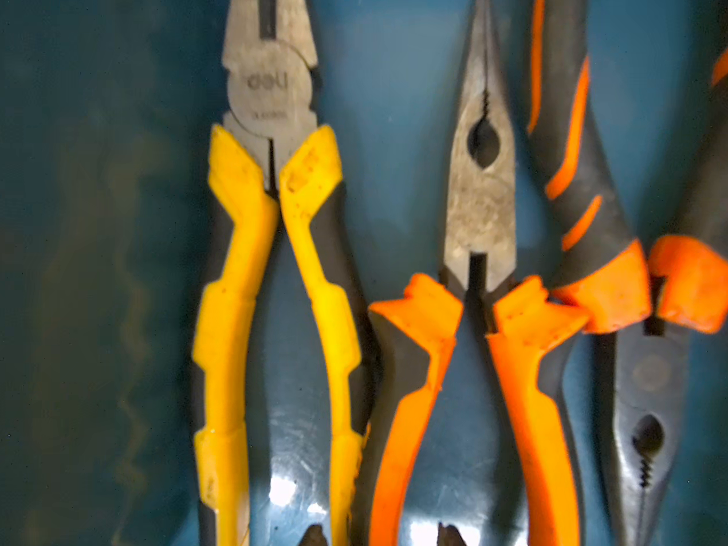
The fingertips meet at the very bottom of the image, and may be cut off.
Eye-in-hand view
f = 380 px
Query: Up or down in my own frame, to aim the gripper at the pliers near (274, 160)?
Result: Up.
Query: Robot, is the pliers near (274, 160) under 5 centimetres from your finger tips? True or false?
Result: False.
